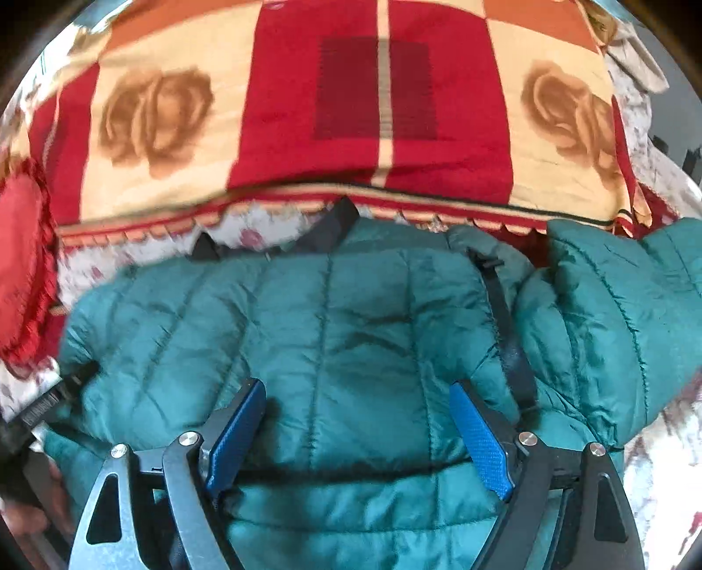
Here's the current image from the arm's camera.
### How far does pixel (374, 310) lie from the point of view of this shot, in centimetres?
14.4cm

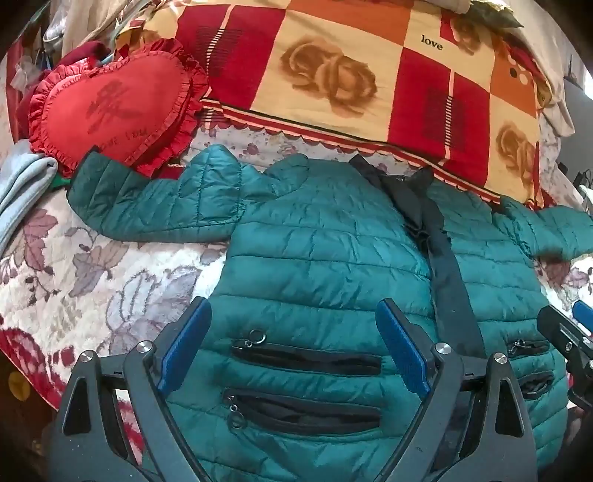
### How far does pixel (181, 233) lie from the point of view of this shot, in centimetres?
26.2cm

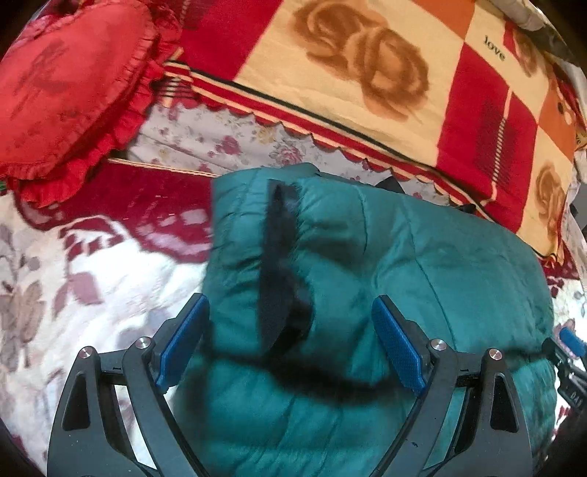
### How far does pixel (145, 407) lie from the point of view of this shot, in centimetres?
4.0cm

